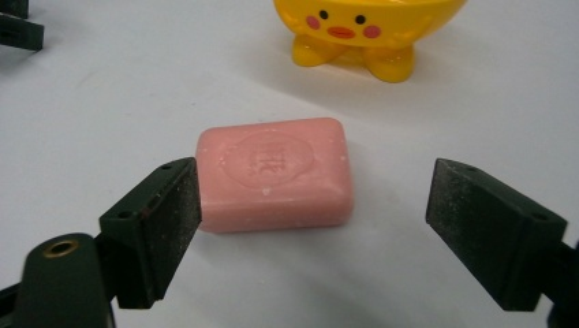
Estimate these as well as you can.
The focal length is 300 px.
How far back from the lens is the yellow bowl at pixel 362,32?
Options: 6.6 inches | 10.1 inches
6.6 inches
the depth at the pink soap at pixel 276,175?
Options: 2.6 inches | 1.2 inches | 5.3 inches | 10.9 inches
5.3 inches
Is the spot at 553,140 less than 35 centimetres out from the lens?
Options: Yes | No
Yes
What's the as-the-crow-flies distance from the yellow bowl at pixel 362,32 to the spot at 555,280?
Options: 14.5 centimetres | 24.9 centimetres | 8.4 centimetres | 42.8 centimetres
14.5 centimetres
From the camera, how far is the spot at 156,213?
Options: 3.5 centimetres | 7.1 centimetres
7.1 centimetres
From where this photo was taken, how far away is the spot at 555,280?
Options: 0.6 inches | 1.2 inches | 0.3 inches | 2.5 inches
2.5 inches
